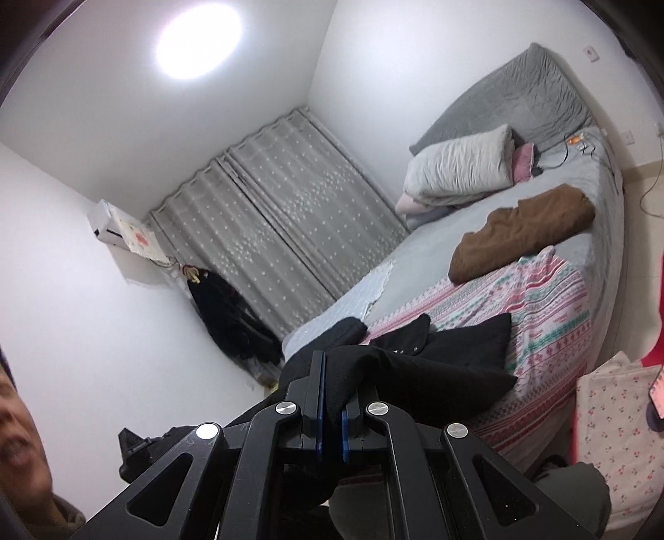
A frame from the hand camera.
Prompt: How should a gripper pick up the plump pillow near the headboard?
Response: Pinch one edge and lift gently.

Prompt: Find the depth of the point at (128, 191).
Response: Maybe 5.9 ft.

Prompt: How far does the brown garment located at (523, 229) lie from the point of view of this shot?
Response: 2.1 ft from the camera.

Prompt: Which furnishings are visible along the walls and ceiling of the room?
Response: Curtains, a white air conditioner and a bright ceiling light are visible.

Prompt: Which sits further from the lens, the point at (346, 144) or the point at (196, 316)?
Response: The point at (346, 144) sits farther back.

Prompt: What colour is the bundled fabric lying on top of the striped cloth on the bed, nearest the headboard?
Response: The bundled fabric is brown.

